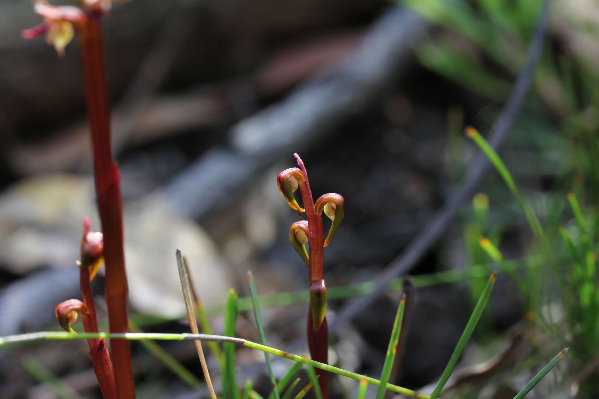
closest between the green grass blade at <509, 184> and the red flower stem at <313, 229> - The red flower stem
